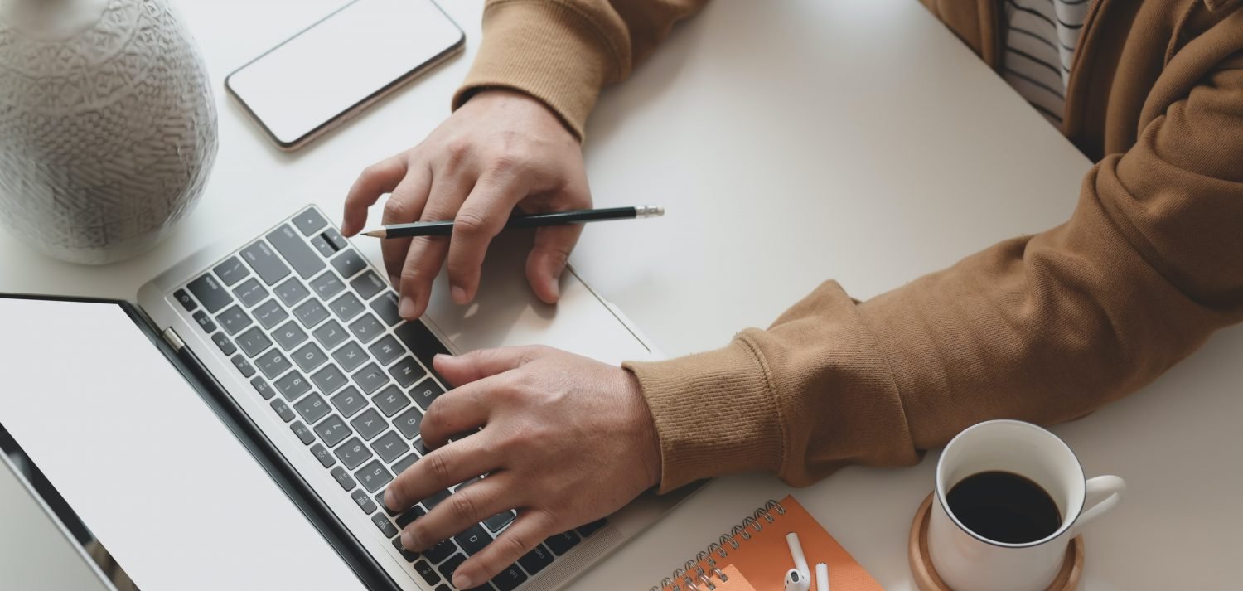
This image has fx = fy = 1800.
From the viewpoint of this photo, the black pencil seen at (x=524, y=220) is 1.092 metres away.
Between the black coffee seen at (x=1004, y=508) and the spot at pixel (x=612, y=93), the lens is nearest to the black coffee seen at (x=1004, y=508).
The camera is separated from the spot at pixel (x=437, y=189) by 1.094 metres.
The spot at pixel (x=563, y=211) sits 1.100 metres from the camera.
The depth at the spot at pixel (x=1197, y=234) is 0.988 metres.
From the black coffee seen at (x=1004, y=508) to the black pencil seen at (x=524, y=220) it is 0.336 metres.
